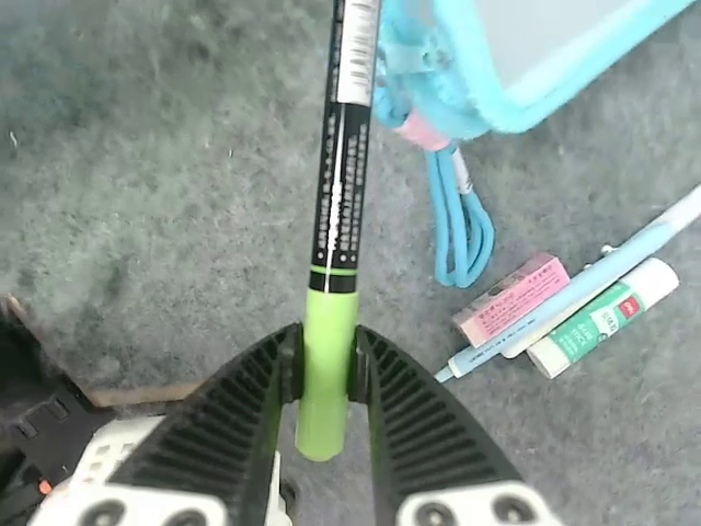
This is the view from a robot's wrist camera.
The 3D distance between the glue stick at [601, 317] and the eraser at [509, 299] comes to 5 cm.
The width across the eraser works out to 2 cm.
The longest side of the eraser is approximately 6 cm.
The camera's distance to the light-blue pen comes out to 25 cm.
